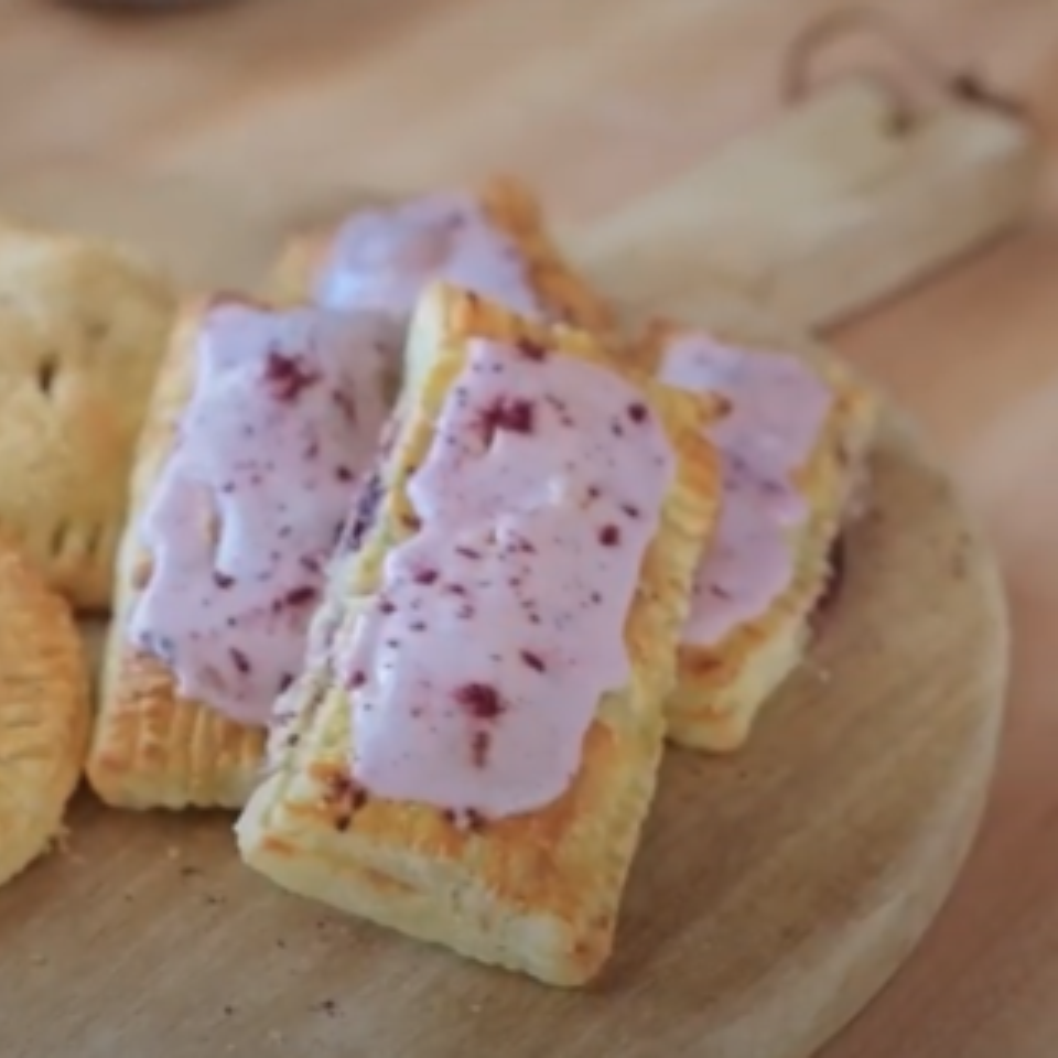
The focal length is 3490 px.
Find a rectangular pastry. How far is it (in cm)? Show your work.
Position in the image: (494, 646)
Opposite edges: (428, 937), (567, 328)
Span in pixels = √((567 - 428)² + (937 - 328)²) = 625 px
Real span ≈ 10.0 cm
Depth = focal length × real span / span in pixels = 3490 × 10.0 / 625 = 55.8 cm
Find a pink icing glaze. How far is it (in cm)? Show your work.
Position in the image: (507, 586)
Opposite edges: (434, 805), (583, 362)
Span in pixels = √((583 - 434)² + (805 - 362)²) = 467 px
Real span ≈ 7.5 cm
Depth = focal length × real span / span in pixels = 3490 × 7.5 / 467 = 56.0 cm
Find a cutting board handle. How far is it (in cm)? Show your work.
Position in the image: (828, 196)
Opposite edges: (593, 276), (1029, 127)
Span in pixels = √((1029 - 593)² + (276 - 127)²) = 461 px
Real span ≈ 9.6 cm
Depth = focal length × real span / span in pixels = 3490 × 9.6 / 461 = 72.7 cm
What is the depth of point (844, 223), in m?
0.719
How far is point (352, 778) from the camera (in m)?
0.547
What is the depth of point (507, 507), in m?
0.570
